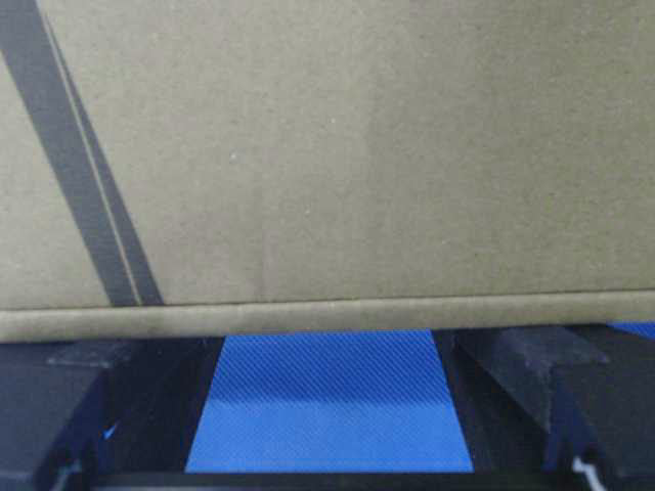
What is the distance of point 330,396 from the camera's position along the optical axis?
0.728ft

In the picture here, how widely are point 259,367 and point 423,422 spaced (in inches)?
2.30

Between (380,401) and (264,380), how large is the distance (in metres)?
0.039

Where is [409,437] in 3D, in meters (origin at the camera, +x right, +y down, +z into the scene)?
(0.029, 0.062, 0.226)

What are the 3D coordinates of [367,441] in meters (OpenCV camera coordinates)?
(0.015, 0.063, 0.225)

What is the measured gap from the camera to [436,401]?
8.81 inches

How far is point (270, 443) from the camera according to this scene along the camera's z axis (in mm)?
224

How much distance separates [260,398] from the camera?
0.725ft

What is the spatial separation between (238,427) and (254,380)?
0.057ft

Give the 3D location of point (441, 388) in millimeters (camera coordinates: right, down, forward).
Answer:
(40, 45, 223)

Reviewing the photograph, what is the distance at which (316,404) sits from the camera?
0.222 metres

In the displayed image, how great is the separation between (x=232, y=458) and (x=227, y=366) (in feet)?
0.108

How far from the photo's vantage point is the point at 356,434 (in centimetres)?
22.4

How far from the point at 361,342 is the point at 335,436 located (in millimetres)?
34

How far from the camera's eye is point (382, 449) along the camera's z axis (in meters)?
0.226

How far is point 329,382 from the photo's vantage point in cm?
22.1

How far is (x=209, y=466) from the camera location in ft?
0.736
